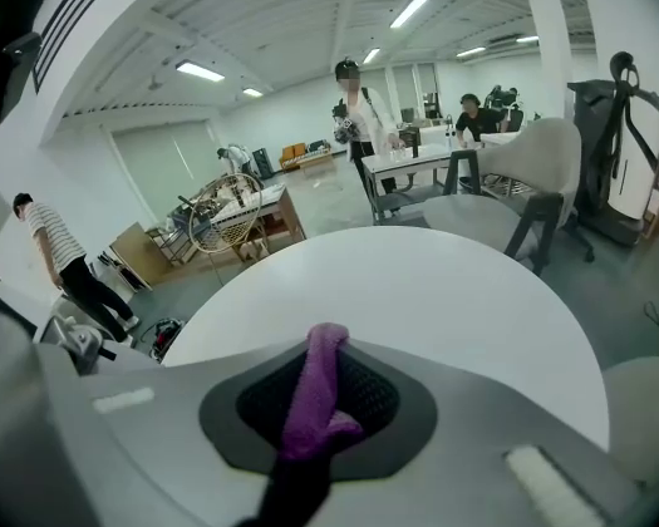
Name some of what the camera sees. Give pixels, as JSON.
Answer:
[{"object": "purple cloth", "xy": [305, 415]}]

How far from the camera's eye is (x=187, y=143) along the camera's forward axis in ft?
12.344

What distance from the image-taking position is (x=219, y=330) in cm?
26.6

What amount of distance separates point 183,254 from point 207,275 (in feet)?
4.451

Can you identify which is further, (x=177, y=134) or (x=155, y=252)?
(x=177, y=134)

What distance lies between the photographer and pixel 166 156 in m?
3.119

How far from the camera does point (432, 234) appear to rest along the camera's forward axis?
275mm

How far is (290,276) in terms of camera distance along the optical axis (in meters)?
0.317

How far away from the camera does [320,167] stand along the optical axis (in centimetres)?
483.0

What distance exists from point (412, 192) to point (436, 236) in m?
1.554

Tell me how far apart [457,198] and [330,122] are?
20.986ft

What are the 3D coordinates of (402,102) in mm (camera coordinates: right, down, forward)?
(2518, -5458, 5037)

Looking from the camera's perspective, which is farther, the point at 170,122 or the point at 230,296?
the point at 170,122

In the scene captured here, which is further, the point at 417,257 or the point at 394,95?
the point at 394,95

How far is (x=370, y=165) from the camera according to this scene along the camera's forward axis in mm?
1328

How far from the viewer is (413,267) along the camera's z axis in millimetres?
245

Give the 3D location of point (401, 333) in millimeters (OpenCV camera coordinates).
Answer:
(75, 74, 190)

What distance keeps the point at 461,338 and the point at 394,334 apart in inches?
2.65
